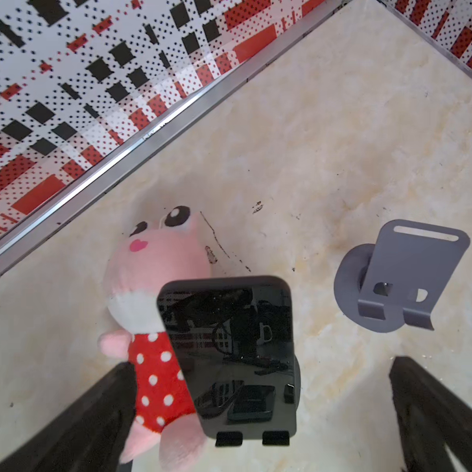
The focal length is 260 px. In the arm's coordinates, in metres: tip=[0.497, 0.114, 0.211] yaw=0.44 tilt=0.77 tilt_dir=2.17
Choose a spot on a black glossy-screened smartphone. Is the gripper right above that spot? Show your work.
Black glossy-screened smartphone: pixel (233, 359)
Where the gripper would land: (277, 355)
Error right in the image ≈ -0.025 m
Error up in the image ≈ -0.002 m
Image right, in the arm's axes = (cos(yaw), sin(yaw)) = (cos(0.44), sin(0.44)) = (0.905, 0.426)
Image up, in the arm's axes = (-sin(yaw), cos(yaw)) = (-0.426, 0.905)
Move = error right * image right + error up * image up = -0.025 * (0.905, 0.426) + (-0.002) * (-0.426, 0.905) = (-0.022, -0.012) m
Target = tip + move = (0.497, 0.114) + (-0.022, -0.012) = (0.475, 0.102) m
Length of the move = sqrt((-0.022)^2 + (-0.012)^2) = 0.025 m
Lined up (within 0.02 m)? 0.025 >= 0.02, so no
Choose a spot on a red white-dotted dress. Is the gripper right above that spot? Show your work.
Red white-dotted dress: pixel (155, 389)
Where the gripper would land: (277, 355)
Error right in the image ≈ -0.107 m
Error up in the image ≈ -0.034 m
Image right, in the arm's axes = (cos(yaw), sin(yaw)) = (cos(0.44), sin(0.44)) = (0.905, 0.426)
Image up, in the arm's axes = (-sin(yaw), cos(yaw)) = (-0.426, 0.905)
Move = error right * image right + error up * image up = -0.107 * (0.905, 0.426) + (-0.034) * (-0.426, 0.905) = (-0.082, -0.076) m
Target = tip + move = (0.497, 0.114) + (-0.082, -0.076) = (0.415, 0.038) m
Length of the move = sqrt((-0.082)^2 + (-0.076)^2) = 0.112 m
Lined up (within 0.02 m)? 0.112 >= 0.02, so no
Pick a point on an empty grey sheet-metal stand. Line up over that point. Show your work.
Empty grey sheet-metal stand: pixel (402, 277)
Where the gripper would land: (277, 355)
Error right in the image ≈ 0.093 m
Error up in the image ≈ 0.047 m
Image right, in the arm's axes = (cos(yaw), sin(yaw)) = (cos(0.44), sin(0.44)) = (0.905, 0.426)
Image up, in the arm's axes = (-sin(yaw), cos(yaw)) = (-0.426, 0.905)
Move = error right * image right + error up * image up = 0.093 * (0.905, 0.426) + 0.047 * (-0.426, 0.905) = (0.064, 0.082) m
Target = tip + move = (0.497, 0.114) + (0.064, 0.082) = (0.561, 0.196) m
Length of the move = sqrt(0.064^2 + 0.082^2) = 0.104 m
Lined up already (within 0.02 m)? 0.104 >= 0.02, so no
